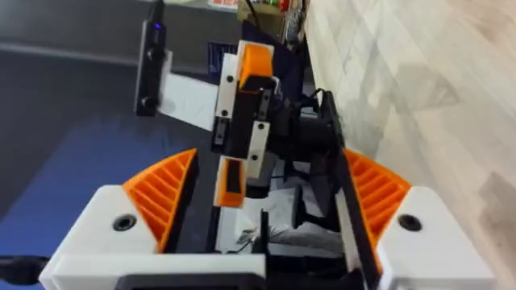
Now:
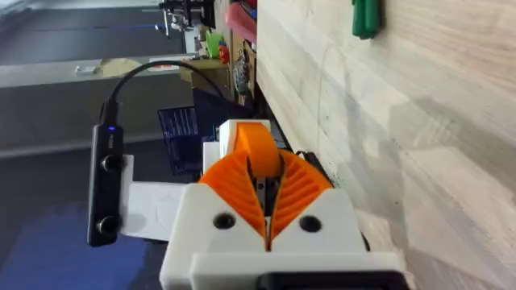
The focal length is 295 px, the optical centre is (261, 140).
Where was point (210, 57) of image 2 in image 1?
[269, 3]
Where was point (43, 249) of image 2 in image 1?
[89, 145]
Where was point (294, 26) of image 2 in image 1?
out of view
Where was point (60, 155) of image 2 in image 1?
[116, 67]
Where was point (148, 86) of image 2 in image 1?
[205, 20]
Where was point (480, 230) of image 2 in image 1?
[424, 143]
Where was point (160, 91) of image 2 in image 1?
[215, 27]
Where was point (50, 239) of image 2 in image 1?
[96, 138]
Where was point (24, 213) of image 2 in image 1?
[78, 111]
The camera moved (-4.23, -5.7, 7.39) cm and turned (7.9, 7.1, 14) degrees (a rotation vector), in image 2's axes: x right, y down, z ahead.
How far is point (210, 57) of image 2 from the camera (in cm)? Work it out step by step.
Same point in image 1: (269, 3)
Lens distortion: small
Corrected for the turn = (269, 3) rotated by (-7.9, -7.1, -14) degrees = (206, 55)
Parallax in x = 206 - 210 = -4 px, too small to triangulate
Estimated depth ≈ 268.5 cm
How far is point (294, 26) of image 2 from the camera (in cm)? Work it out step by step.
Same point in image 1: out of view, so can't triangulate
Estimated depth ≈ 52.6 cm
